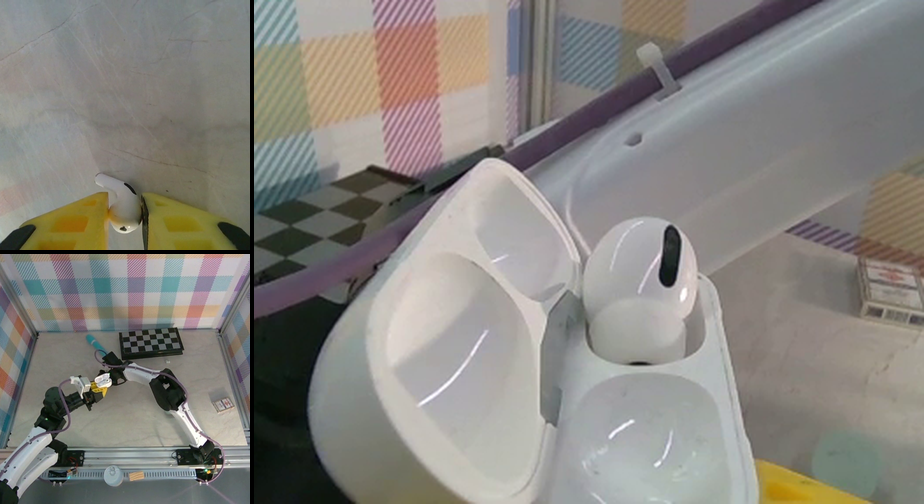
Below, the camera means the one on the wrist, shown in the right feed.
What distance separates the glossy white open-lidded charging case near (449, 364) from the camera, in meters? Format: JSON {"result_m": 0.061}
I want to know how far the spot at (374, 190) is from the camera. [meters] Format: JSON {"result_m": 0.675}
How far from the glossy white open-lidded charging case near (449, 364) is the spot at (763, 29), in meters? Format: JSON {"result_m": 0.170}
